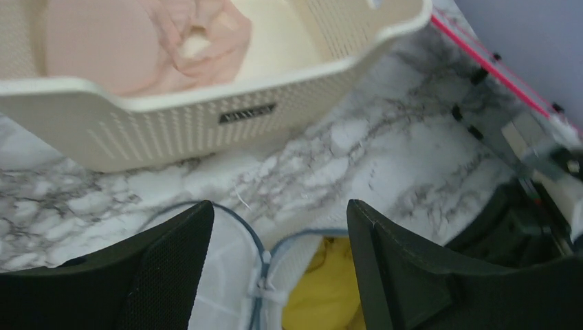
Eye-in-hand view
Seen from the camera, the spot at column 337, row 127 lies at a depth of 43 centimetres.
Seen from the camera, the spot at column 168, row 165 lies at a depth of 35 centimetres.
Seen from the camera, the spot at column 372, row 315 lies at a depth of 11 centimetres.
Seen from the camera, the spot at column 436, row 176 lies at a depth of 46 centimetres.
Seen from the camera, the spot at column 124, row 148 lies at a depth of 27 centimetres.
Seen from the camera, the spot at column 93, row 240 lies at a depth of 31 centimetres.
